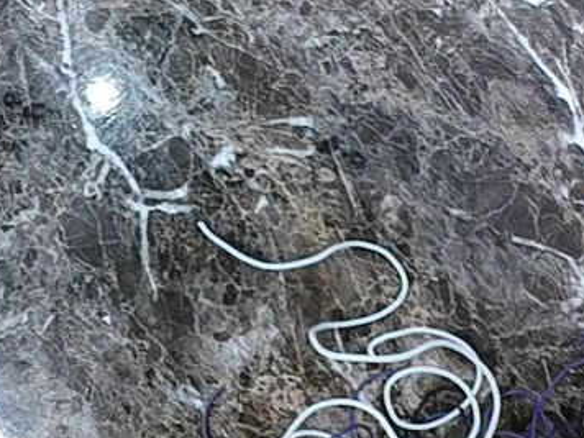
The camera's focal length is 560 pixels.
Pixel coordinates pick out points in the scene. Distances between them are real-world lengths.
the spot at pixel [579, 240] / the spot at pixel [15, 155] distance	31.6 centimetres.
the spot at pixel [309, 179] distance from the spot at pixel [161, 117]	8.4 centimetres.
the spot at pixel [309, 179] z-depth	28.6 centimetres.
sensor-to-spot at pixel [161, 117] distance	28.7 centimetres.
